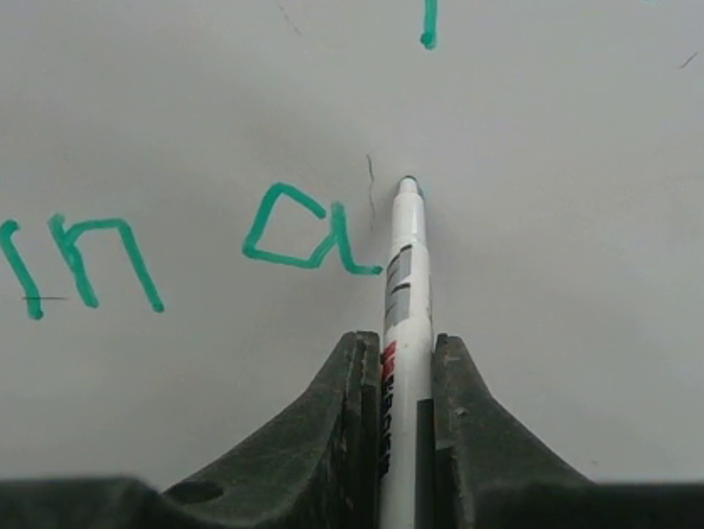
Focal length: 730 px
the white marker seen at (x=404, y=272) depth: 15.6cm
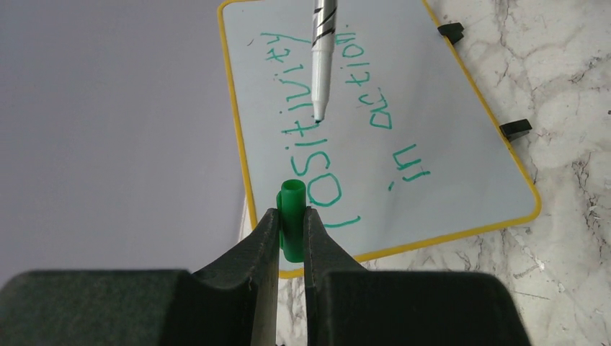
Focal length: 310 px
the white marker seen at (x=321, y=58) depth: 13.2cm
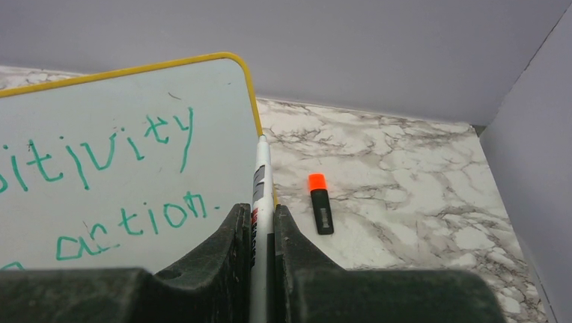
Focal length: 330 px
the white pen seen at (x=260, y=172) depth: 16.5cm
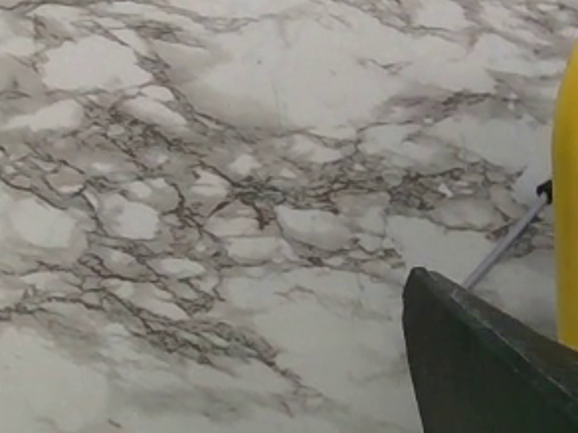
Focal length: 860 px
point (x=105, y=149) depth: 42.6cm
